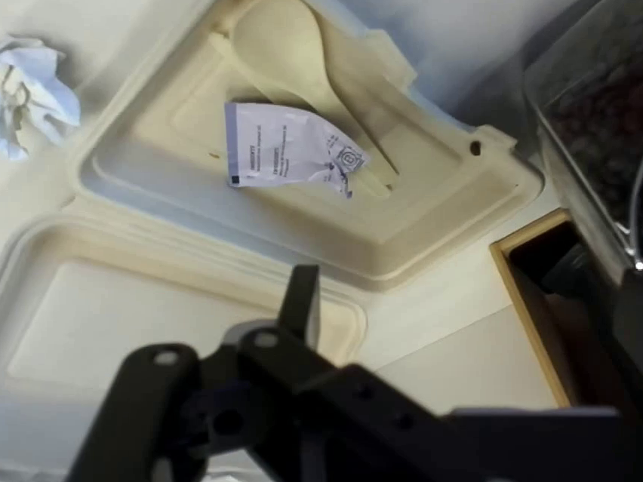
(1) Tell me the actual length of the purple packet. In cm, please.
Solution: 7.3 cm
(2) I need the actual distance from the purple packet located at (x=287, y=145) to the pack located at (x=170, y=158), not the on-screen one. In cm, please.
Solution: 5.9 cm
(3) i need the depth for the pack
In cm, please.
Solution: 27.8 cm
